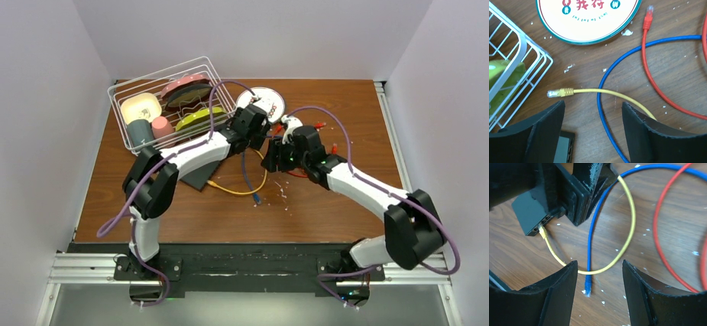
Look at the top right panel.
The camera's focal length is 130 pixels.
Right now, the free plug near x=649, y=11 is 0.19 m from the gripper tips.
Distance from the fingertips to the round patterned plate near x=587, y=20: 0.17 m.
